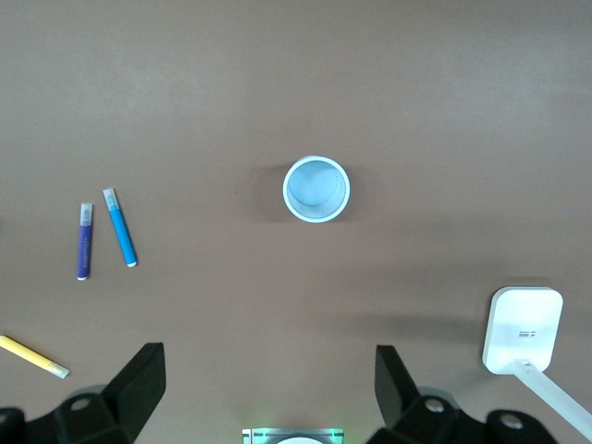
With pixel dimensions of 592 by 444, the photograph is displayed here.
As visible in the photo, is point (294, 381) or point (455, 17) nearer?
point (455, 17)

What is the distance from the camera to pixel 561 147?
1.856 feet

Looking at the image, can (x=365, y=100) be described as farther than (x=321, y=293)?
No

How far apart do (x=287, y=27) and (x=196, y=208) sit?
308mm

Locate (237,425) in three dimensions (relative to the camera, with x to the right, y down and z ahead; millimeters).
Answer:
(-116, 388, 680)

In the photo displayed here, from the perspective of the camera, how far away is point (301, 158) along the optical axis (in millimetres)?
565

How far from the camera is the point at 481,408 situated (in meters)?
0.677

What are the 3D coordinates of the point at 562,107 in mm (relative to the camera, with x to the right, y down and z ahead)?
(412, -180, 552)

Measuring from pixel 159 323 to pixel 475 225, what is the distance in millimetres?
568

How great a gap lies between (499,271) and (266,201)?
16.37 inches

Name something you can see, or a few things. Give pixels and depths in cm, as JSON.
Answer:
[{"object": "pale blue cup", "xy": [317, 190], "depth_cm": 56.0}, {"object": "blue marker", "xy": [121, 240], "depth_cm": 58.4}, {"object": "white block", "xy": [523, 329], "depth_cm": 61.6}]

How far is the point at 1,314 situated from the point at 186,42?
56.1 centimetres

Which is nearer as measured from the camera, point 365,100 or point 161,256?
point 365,100

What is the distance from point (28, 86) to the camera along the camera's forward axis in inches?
21.00

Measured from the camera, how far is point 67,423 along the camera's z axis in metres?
0.098

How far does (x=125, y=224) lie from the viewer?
0.585 metres

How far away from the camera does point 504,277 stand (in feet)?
2.020

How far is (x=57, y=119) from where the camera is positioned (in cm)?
54.5
